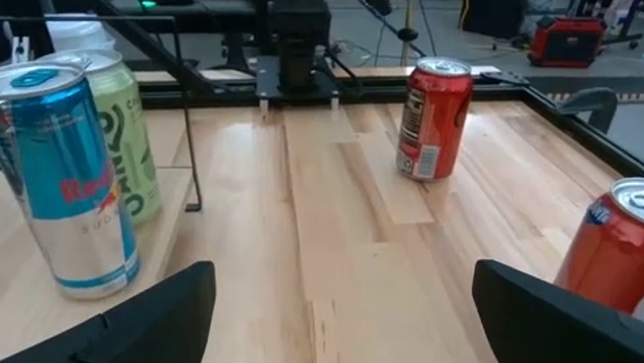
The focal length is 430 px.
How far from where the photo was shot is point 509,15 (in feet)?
13.881

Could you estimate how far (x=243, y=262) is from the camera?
0.358m

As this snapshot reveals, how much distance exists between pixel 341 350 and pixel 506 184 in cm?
29.6

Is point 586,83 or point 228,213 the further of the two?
point 586,83

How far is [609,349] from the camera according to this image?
0.212ft

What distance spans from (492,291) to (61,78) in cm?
21.8

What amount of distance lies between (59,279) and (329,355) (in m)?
0.176

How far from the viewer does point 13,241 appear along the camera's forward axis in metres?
0.306

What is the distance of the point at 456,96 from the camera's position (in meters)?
0.427

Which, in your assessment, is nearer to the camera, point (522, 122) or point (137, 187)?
point (137, 187)

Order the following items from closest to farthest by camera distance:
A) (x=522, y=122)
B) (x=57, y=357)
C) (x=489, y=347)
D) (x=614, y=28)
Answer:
(x=57, y=357)
(x=489, y=347)
(x=522, y=122)
(x=614, y=28)

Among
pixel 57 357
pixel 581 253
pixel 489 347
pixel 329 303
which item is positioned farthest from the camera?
pixel 329 303

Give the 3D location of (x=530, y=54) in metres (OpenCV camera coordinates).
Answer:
(1.770, -1.075, 3.717)

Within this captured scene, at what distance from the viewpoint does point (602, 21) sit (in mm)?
3526

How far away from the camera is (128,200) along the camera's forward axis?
0.996 ft

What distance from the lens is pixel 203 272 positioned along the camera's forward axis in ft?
0.317

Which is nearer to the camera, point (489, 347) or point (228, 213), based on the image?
point (489, 347)

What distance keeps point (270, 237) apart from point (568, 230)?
286 millimetres

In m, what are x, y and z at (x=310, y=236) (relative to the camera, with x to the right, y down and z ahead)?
(-0.011, 0.051, 0.393)

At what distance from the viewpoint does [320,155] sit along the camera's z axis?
1.723 ft

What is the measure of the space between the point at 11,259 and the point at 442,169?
40.0cm

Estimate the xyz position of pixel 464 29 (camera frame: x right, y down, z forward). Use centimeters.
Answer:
(149.0, -158.4, 457.5)

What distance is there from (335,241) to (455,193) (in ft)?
0.512
